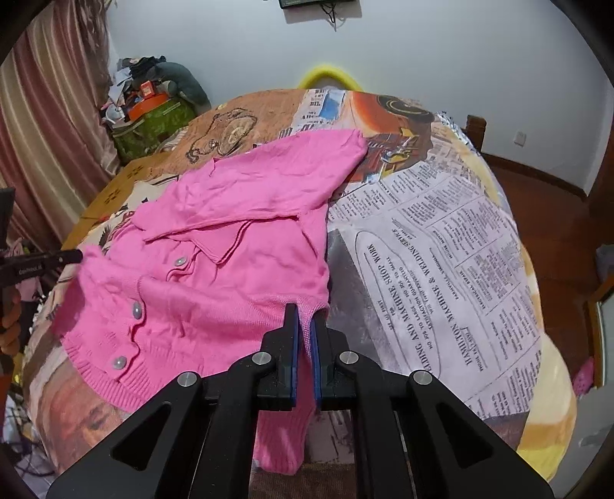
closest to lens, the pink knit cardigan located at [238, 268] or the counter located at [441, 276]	the counter
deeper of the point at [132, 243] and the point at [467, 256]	the point at [132, 243]
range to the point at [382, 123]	0.432 m
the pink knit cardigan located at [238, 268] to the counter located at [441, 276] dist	0.167 m
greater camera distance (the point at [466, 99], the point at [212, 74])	the point at [212, 74]
